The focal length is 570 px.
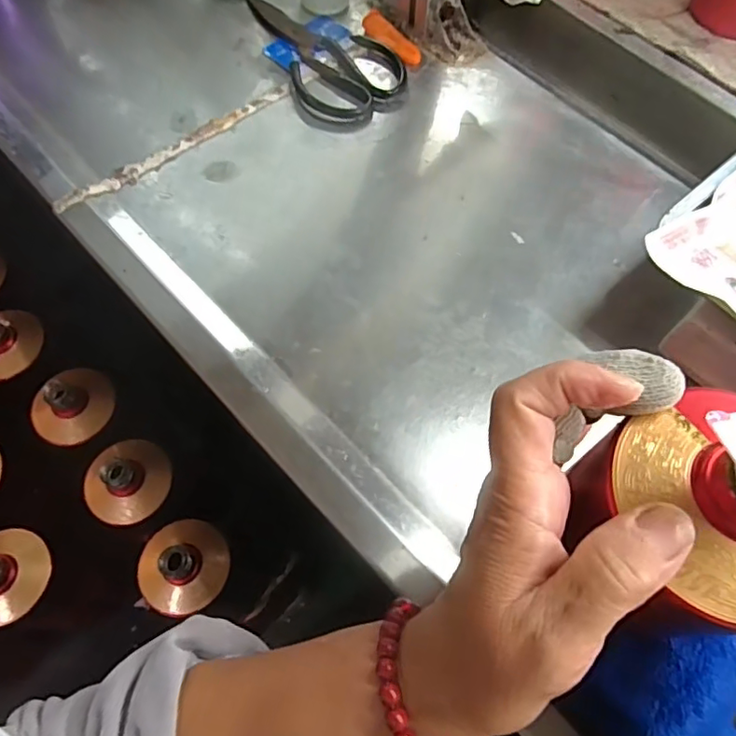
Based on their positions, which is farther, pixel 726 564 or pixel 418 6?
pixel 418 6

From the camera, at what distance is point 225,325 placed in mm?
411

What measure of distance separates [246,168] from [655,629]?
448mm

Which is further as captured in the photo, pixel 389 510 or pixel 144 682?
pixel 389 510

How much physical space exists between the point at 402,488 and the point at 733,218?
30.0 centimetres

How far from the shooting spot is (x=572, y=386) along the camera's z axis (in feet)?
0.609

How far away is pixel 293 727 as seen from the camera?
0.220m

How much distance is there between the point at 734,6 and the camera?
0.531 meters

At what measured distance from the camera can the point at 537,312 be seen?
1.414 ft

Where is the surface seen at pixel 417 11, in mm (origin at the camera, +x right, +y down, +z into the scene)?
(48, -346, 555)

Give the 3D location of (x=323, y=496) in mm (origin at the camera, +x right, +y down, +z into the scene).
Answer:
(-28, 81, 363)

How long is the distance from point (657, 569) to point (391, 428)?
0.759 feet

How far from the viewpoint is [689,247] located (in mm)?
382

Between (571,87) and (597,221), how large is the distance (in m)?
0.198

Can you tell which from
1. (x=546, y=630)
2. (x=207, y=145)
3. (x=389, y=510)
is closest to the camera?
(x=546, y=630)

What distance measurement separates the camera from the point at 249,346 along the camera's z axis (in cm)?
40.2

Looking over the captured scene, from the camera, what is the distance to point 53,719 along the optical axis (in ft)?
0.852

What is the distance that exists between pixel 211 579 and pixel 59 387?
0.765ft

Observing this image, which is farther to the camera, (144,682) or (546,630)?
(144,682)

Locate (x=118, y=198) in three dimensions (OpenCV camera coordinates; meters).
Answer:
(-0.198, -0.135, 0.464)

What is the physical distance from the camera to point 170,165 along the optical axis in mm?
487

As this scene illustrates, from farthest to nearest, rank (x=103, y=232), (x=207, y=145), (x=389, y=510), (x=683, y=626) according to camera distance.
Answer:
(x=207, y=145) > (x=103, y=232) > (x=389, y=510) > (x=683, y=626)

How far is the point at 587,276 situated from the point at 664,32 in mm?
283
